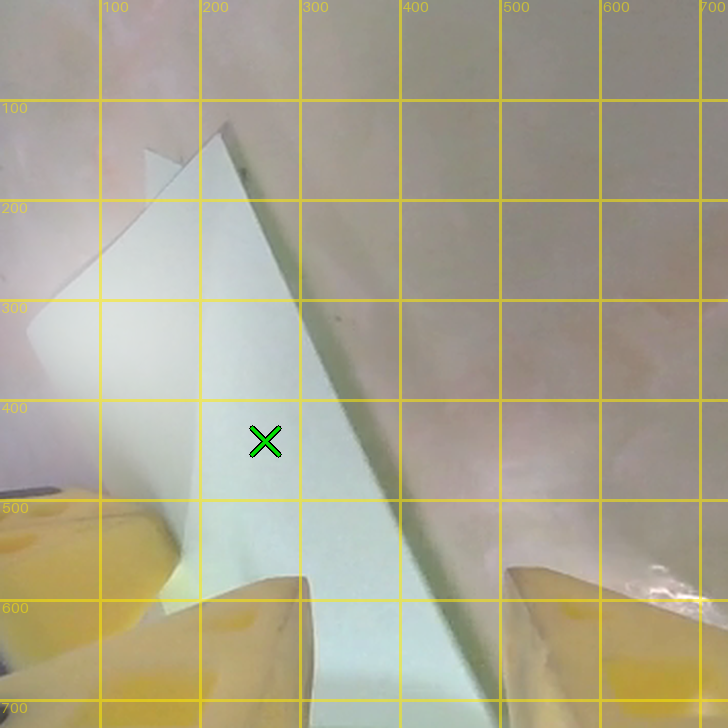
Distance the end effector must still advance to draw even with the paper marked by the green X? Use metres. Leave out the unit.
0.050
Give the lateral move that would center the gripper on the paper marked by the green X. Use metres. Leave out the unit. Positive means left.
0.024
